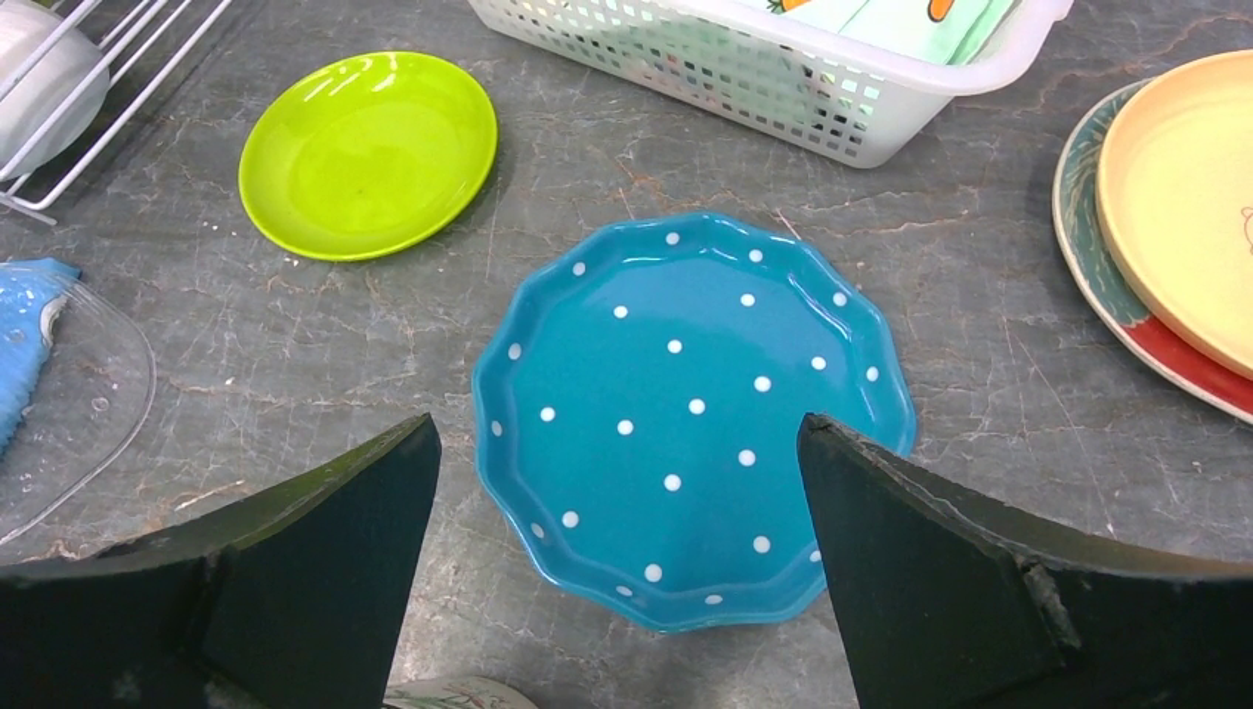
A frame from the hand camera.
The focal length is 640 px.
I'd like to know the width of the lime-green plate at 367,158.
I'd say 15.0 centimetres.
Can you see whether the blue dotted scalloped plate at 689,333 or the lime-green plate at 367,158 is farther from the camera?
The lime-green plate is further.
